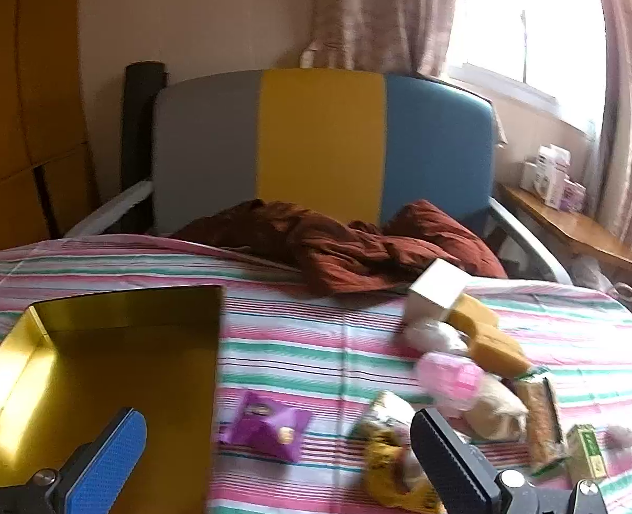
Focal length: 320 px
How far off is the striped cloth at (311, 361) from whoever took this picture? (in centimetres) The camera sees the striped cloth at (311, 361) at a depth of 32.2 centimetres.
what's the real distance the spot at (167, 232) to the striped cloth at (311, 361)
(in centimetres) The 3D distance between the spot at (167, 232) and the striped cloth at (311, 361) comes to 92.3 centimetres.
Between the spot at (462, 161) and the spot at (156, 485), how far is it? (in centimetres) The real-world distance between the spot at (156, 485) and the spot at (462, 161) is approximately 107.9 centimetres.
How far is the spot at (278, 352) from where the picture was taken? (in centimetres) Looking through the camera, the spot at (278, 352) is about 32.9 centimetres away.
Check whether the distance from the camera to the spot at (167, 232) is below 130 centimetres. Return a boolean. True
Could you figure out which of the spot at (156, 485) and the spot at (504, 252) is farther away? When the spot at (156, 485) and the spot at (504, 252) are compared by camera distance, the farther is the spot at (504, 252).
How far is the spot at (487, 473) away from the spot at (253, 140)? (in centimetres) Straight-line distance, the spot at (487, 473) to the spot at (253, 140): 101.2 centimetres.
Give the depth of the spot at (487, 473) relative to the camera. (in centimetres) The estimated depth of the spot at (487, 473) from the camera is 6.3 centimetres.
